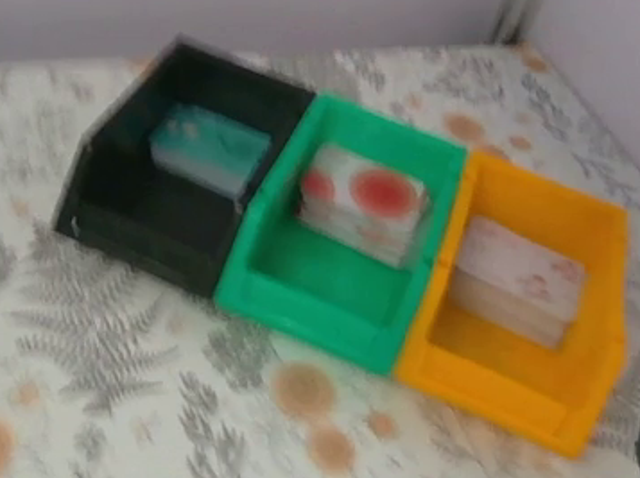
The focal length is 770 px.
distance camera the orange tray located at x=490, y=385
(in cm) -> 46.5 cm.
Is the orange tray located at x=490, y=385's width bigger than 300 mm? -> No.
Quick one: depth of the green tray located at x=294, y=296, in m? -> 0.484 m.
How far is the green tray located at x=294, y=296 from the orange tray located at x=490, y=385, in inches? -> 5.1 in.
